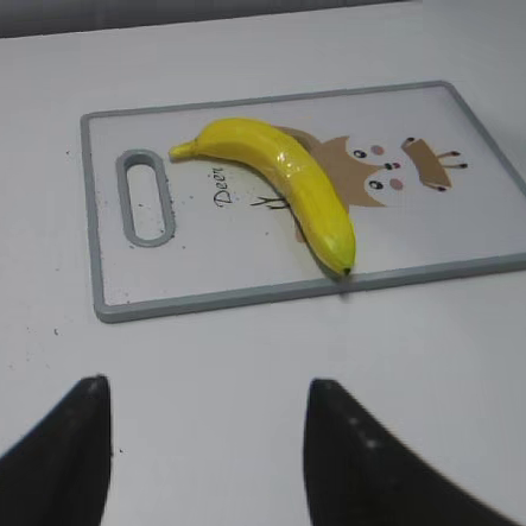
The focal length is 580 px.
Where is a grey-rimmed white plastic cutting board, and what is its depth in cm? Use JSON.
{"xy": [230, 249], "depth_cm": 44.8}
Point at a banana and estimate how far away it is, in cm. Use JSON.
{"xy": [248, 141], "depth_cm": 48.1}
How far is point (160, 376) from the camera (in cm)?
38.6
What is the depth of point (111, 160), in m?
0.507
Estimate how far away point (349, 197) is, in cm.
48.1
